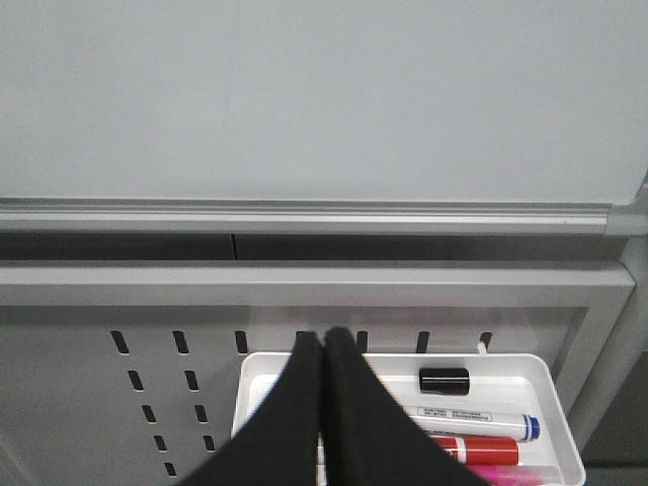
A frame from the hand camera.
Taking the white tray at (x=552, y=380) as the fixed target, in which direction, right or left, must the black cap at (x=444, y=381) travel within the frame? right
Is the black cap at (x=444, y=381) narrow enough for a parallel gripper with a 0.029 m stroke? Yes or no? yes
